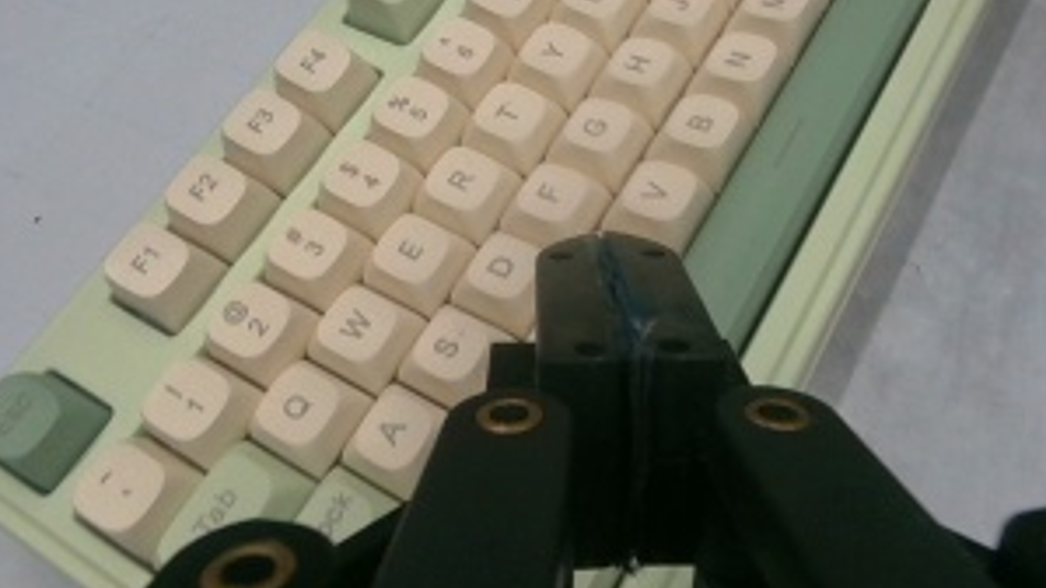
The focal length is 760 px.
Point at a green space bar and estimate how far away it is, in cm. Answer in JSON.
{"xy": [806, 141], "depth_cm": 15.1}
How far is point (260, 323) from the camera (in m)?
0.15
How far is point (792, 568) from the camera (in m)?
0.06
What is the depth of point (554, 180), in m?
0.15
